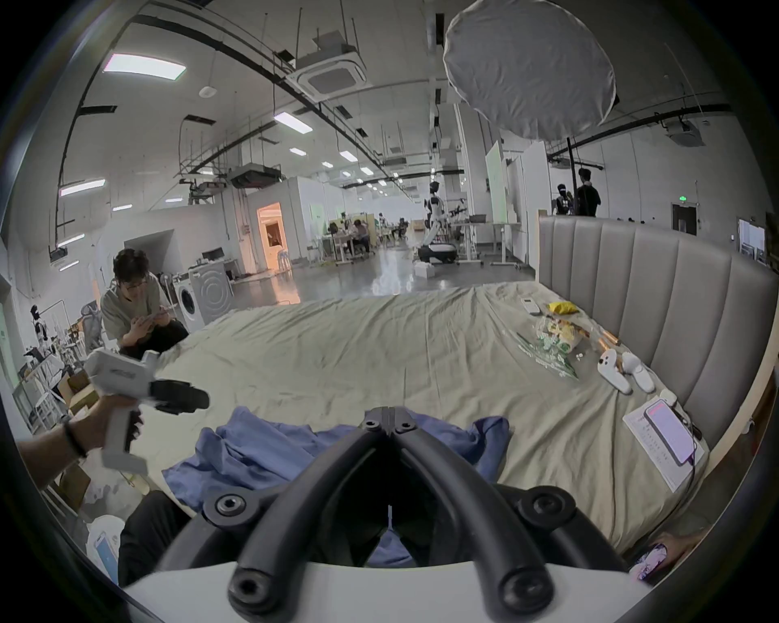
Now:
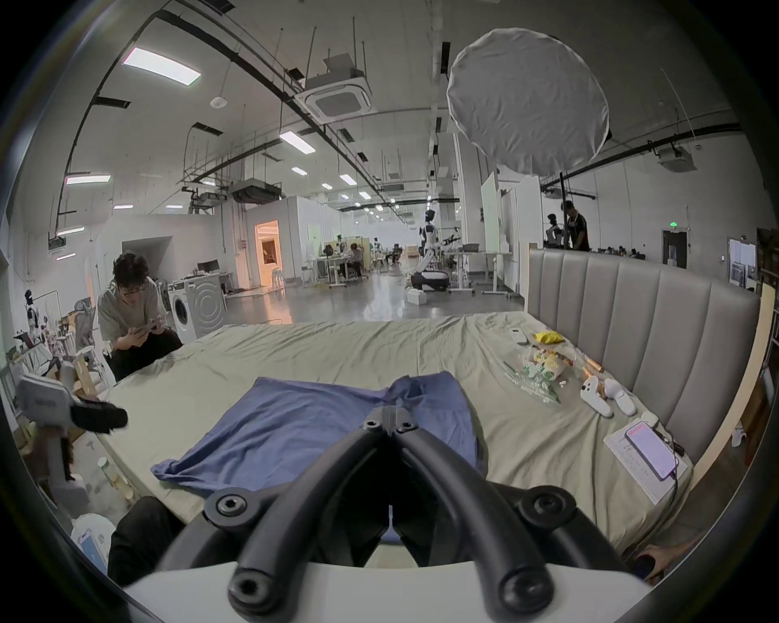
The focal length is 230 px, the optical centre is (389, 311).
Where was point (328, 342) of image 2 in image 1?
[333, 319]
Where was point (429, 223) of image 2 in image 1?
[433, 195]
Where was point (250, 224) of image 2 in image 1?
[252, 208]
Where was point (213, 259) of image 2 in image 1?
[217, 247]
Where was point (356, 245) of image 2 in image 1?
[360, 221]
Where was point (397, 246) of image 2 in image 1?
[402, 220]
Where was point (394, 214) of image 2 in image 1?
[398, 188]
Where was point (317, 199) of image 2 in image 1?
[318, 178]
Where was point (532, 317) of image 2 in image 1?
[544, 287]
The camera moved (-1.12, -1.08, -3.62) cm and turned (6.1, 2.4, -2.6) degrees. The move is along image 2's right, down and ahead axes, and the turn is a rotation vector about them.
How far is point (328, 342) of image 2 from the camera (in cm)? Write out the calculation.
In image 1: (333, 319)
Lens distortion: small
Corrected for the turn = (333, 319) rotated by (-6.1, -2.4, 2.6) degrees = (321, 341)
Shift in x = 321 − 328 = -7 px, too small to triangulate
Estimated depth ≈ 99.6 cm
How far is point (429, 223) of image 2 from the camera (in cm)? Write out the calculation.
In image 1: (433, 195)
Lens distortion: too large to triangulate
Estimated depth ≈ 404.9 cm
